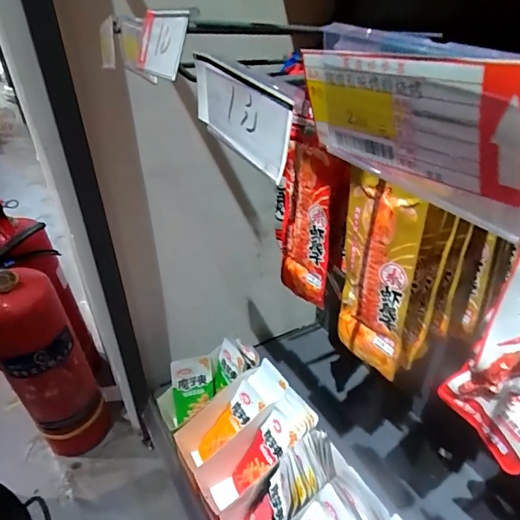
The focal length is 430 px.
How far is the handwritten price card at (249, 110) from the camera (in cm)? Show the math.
Opposite edges: (193, 53), (278, 184)
Physical span ≈ 8.3 cm
Span in the image = √((278 - 193)² + (184 - 53)²) = 156 px
Depth = focal length × physical span / span in the image = 430 × 8.3 / 156 = 22.9 cm
